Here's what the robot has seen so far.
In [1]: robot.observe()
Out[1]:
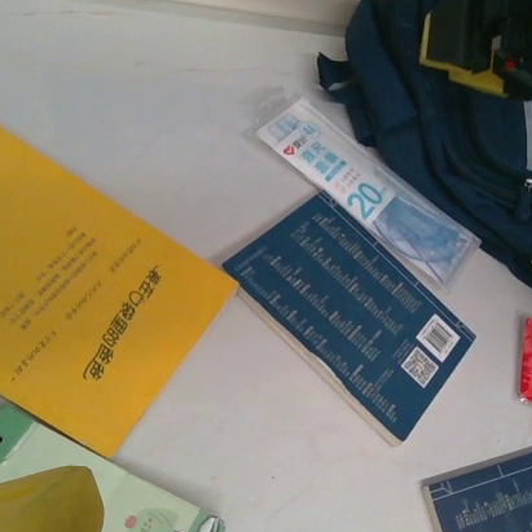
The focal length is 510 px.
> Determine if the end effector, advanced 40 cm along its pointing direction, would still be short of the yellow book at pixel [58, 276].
No.
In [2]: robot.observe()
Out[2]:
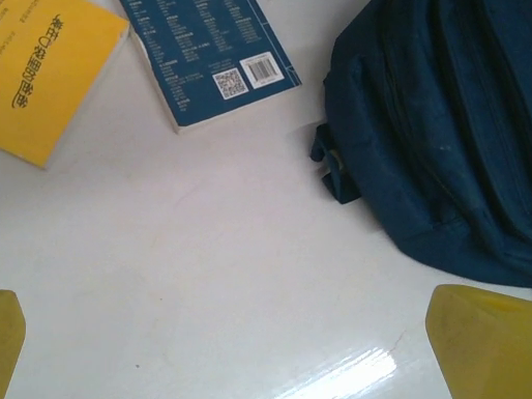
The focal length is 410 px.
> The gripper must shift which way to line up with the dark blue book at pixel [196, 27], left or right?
left
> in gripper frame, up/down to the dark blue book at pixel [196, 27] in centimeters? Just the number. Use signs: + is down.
-1.1
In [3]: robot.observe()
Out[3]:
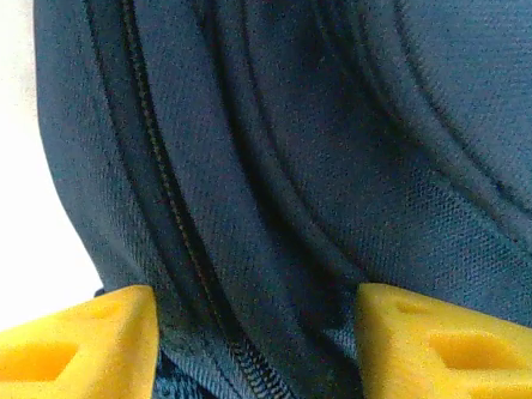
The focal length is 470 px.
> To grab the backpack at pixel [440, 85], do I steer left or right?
right
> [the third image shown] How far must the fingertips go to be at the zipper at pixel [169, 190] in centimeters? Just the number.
2.9
